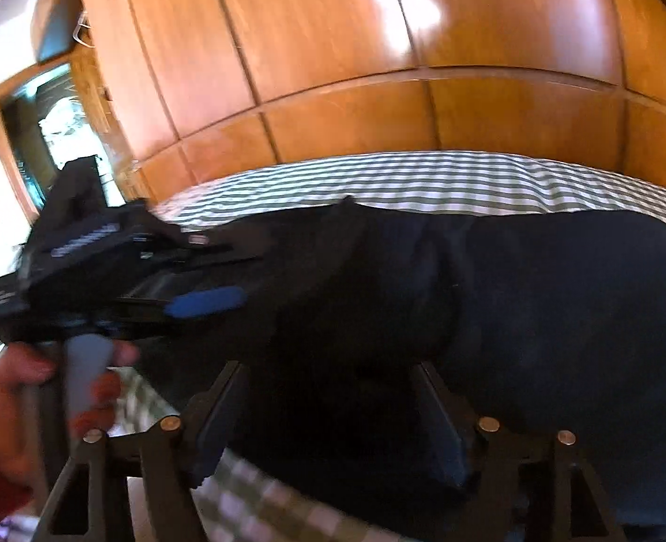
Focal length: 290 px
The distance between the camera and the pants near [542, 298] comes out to 0.153 m.
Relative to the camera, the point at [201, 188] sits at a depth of 0.711 m.
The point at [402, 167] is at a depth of 0.425 m.
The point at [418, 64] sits 0.396 m from the camera.
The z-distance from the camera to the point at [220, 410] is 0.081 m.
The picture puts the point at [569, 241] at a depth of 0.181 m.
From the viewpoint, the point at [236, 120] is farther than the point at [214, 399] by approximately 0.556 m.
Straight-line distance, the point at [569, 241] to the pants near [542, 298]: 0.080 m.
